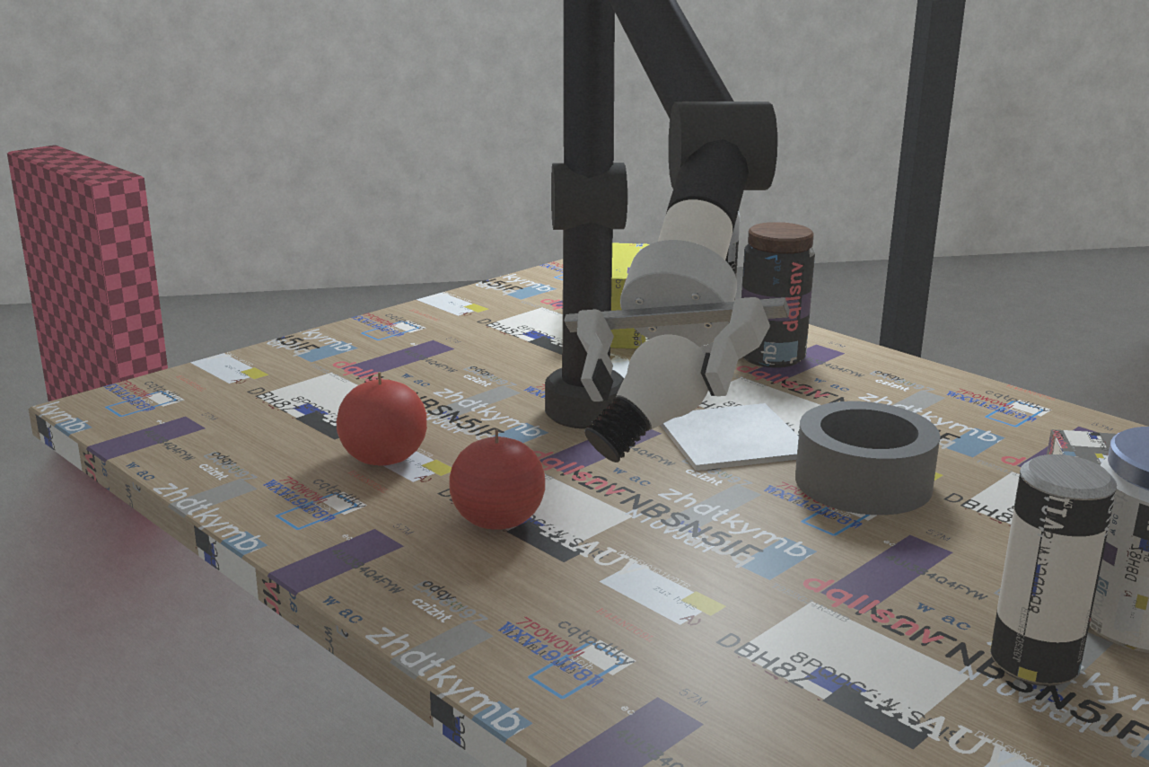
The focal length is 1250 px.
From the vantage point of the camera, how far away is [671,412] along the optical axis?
0.66 m

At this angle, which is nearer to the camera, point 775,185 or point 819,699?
point 819,699

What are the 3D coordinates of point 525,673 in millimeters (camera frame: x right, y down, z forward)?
(-30, 177, 761)

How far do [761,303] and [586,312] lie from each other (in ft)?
0.34

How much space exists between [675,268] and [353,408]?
39.2cm

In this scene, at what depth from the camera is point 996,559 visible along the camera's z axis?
35.12 inches

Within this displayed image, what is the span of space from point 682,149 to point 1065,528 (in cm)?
31.5

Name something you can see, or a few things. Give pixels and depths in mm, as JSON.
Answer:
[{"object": "can", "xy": [1052, 568], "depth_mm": 721}]

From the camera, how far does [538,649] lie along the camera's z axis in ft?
2.57

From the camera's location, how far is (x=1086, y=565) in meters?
0.72

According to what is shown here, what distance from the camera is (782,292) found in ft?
3.91

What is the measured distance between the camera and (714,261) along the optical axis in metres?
0.69

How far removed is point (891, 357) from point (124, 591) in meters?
1.42

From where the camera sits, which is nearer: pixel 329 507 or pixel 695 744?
pixel 695 744

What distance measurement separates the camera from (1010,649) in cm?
75.4

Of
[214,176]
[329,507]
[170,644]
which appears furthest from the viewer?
[214,176]

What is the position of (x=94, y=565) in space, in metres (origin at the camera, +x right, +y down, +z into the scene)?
(-0.838, 0.317, 2.175)

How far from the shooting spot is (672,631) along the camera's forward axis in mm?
804
